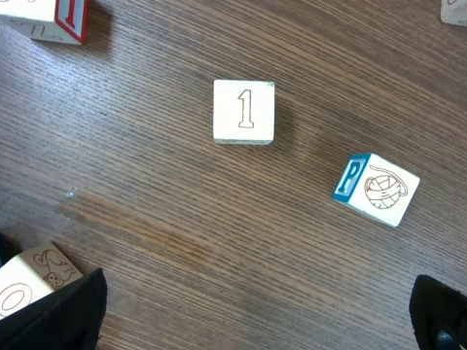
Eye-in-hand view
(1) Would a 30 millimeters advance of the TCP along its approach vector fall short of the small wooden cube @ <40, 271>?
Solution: yes
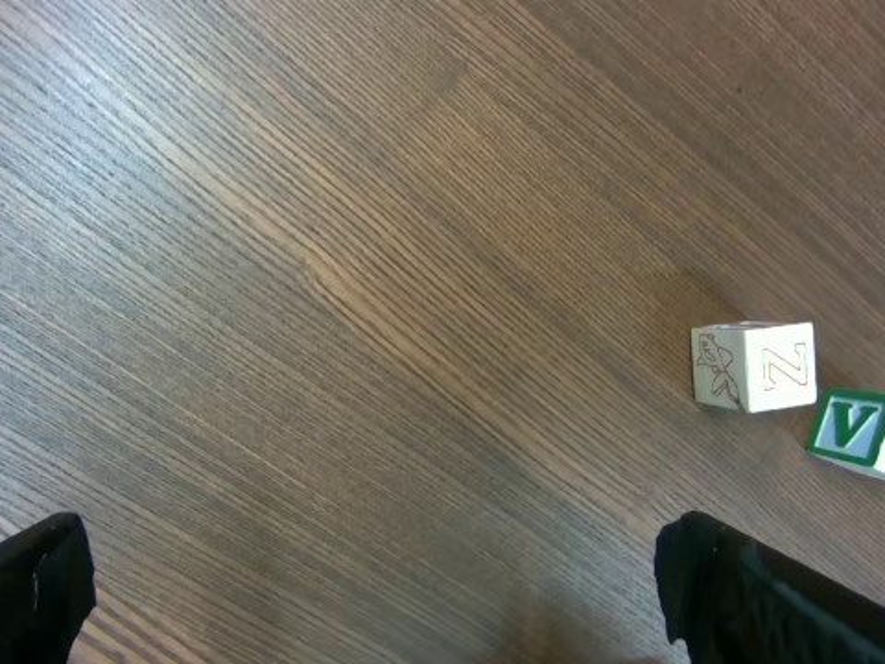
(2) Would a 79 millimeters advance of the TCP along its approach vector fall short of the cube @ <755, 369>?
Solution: yes
